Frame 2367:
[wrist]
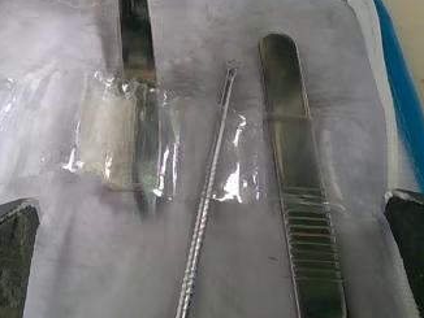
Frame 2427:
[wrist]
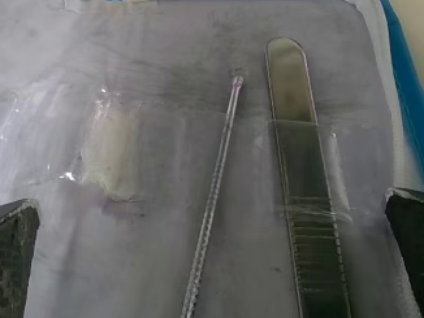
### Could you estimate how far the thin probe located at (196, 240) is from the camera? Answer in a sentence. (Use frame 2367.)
That's 10.3 centimetres.

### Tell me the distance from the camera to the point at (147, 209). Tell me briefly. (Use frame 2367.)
Somewhere near 10.7 centimetres.

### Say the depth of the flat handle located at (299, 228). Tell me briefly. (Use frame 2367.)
Estimated at 10.5 centimetres.

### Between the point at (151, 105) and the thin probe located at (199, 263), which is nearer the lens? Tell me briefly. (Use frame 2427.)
The thin probe located at (199, 263), it seems.

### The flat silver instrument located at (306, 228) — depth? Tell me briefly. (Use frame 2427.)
Around 10.5 centimetres.

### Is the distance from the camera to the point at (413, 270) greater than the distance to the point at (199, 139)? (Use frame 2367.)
no

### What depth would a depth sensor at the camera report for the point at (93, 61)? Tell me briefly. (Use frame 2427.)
14.0 centimetres.

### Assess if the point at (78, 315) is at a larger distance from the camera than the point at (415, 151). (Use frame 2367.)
no

